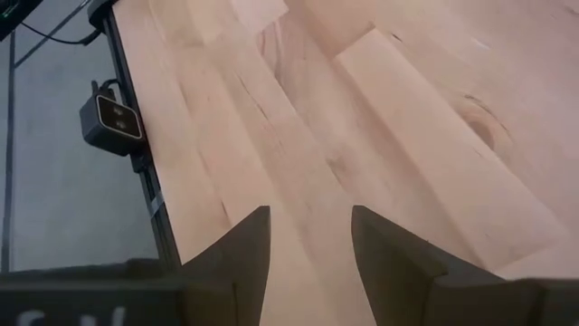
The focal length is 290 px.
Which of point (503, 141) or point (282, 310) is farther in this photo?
point (282, 310)

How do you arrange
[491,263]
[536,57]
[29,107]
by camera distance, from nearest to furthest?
[491,263] → [536,57] → [29,107]

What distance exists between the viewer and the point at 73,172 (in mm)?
1577

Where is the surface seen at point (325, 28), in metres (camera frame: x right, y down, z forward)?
(0.036, -0.122, 0.261)

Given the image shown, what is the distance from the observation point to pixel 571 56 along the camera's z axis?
0.180 metres

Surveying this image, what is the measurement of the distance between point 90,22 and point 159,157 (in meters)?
0.291

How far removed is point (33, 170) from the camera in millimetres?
1797

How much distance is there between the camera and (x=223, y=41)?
30.9 centimetres

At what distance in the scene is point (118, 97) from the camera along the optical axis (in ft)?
1.157

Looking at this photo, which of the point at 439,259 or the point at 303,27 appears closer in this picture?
the point at 439,259

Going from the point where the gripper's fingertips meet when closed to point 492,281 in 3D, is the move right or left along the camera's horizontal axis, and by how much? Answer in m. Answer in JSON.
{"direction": "right", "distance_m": 0.031}

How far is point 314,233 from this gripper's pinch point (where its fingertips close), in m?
0.108

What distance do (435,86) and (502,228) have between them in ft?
0.336

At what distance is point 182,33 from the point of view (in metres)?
0.340

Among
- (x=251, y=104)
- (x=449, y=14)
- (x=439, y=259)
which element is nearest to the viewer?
(x=439, y=259)

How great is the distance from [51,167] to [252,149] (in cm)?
201.4

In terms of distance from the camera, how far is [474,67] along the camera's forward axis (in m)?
0.201

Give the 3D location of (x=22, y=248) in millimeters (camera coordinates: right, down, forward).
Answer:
(-1444, 456, 1599)

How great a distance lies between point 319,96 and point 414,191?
10.6cm

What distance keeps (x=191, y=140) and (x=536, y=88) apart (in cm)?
27.1

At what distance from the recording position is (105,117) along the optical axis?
273 mm

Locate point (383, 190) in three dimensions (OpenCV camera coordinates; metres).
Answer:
(0.067, 0.017, 0.202)

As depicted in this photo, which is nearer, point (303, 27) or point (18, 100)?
point (303, 27)

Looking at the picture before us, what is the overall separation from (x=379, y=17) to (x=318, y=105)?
0.293 feet

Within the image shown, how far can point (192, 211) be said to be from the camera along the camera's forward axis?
261 millimetres

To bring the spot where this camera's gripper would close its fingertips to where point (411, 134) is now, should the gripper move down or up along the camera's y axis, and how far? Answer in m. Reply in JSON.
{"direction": "up", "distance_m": 0.040}

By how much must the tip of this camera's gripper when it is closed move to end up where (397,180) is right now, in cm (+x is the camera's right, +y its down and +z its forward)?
(6.6, -0.8, 9.1)
